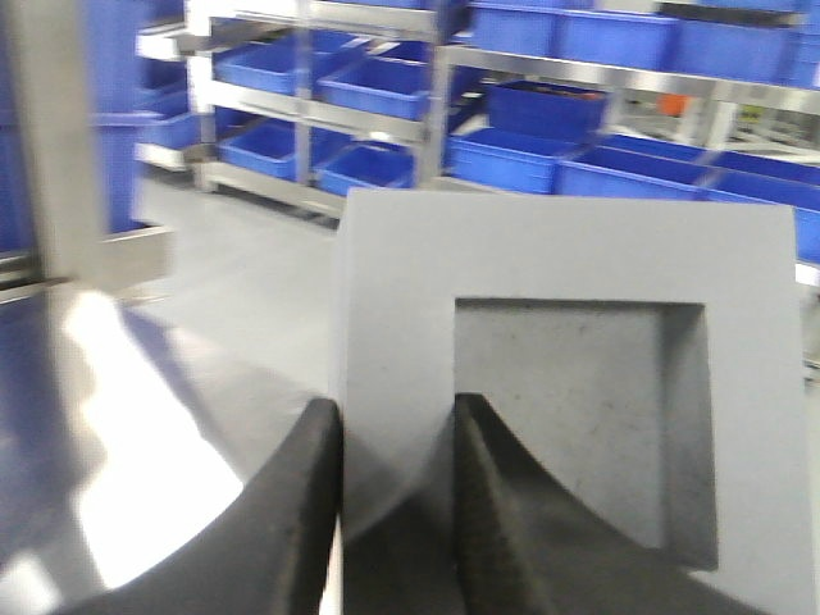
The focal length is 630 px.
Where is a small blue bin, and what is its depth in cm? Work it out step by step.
Position in the image: (605, 37)
Endpoints: (558, 30), (670, 44)
Apparent size = √((670 − 558)² + (44 − 30)²) = 113 px
Actual size ≈ 37.9 cm
Depth = focal length × actual size / apparent size = 630 × 37.9 / 113 = 211.3 cm
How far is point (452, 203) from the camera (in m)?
0.118
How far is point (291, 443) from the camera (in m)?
0.101
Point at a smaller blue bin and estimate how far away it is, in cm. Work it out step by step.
Position in the image: (510, 28)
Endpoints: (473, 24), (556, 33)
Apparent size = √((556 − 473)² + (33 − 24)²) = 83 px
Actual size ≈ 31.8 cm
Depth = focal length × actual size / apparent size = 630 × 31.8 / 83 = 241.4 cm
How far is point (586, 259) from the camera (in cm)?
11.7
